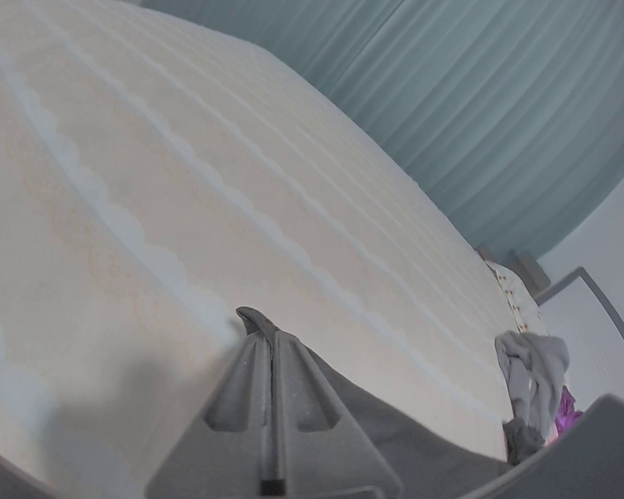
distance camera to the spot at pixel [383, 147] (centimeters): 126.1
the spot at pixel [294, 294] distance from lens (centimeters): 14.9
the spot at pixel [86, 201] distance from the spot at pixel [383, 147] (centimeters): 139.0
